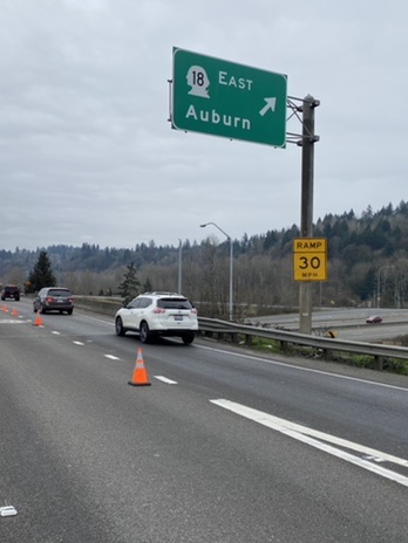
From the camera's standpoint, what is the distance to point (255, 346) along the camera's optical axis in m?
20.3

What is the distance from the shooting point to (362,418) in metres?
8.60

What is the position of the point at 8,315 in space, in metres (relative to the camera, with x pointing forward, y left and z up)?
(36.57, 11.92, -2.69)

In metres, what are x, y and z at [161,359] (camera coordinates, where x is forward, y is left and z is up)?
(15.55, 1.11, -2.29)

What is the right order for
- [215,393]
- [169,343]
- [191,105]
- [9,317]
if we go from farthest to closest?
[9,317]
[169,343]
[191,105]
[215,393]

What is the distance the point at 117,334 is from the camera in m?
22.6

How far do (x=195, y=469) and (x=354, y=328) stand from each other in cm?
5824

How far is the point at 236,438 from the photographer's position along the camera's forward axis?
7131 mm

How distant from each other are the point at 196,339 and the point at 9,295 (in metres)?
51.5

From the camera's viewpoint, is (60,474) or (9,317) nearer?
(60,474)

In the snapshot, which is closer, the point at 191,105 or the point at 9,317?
the point at 191,105

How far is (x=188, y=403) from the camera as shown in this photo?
9.42m

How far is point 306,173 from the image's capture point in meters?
18.3

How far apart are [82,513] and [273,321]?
2489 inches

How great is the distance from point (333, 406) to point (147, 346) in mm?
10345

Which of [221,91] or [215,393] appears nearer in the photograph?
[215,393]

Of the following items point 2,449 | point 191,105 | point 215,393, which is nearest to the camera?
point 2,449

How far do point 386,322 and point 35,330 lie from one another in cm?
5694

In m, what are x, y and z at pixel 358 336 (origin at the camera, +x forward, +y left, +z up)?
(47.69, -12.09, -5.13)

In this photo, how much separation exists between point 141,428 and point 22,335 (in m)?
15.7

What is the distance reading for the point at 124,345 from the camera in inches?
748

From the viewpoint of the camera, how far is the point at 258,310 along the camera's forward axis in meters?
79.4

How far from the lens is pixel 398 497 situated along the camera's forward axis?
200 inches
